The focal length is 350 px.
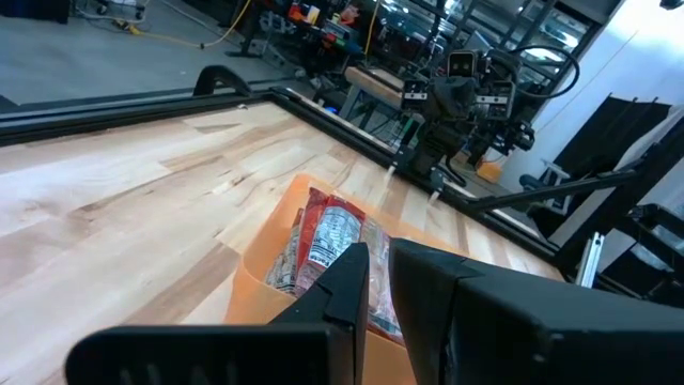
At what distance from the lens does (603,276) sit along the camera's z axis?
0.798 metres

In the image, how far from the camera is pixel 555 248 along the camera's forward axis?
784 mm

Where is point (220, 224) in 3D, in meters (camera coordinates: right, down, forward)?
(-0.132, 0.030, 0.366)

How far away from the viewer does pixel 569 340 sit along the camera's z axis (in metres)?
0.035

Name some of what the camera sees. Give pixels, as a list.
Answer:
- bags (326, 244)

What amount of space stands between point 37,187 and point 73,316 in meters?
0.138

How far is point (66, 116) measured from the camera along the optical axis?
368 mm

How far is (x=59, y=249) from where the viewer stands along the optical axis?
25.1cm

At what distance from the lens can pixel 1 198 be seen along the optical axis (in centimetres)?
26.2

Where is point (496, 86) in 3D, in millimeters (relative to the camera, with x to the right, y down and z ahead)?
(266, -193, 604)

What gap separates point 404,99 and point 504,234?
409mm

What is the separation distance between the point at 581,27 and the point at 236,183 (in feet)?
12.557

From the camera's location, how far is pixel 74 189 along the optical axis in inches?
11.98

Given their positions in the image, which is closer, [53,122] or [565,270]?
[53,122]

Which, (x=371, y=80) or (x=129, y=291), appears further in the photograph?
(x=371, y=80)

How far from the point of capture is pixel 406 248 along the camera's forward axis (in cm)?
9.2

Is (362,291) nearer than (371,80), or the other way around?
(362,291)

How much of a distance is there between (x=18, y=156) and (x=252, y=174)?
0.809ft
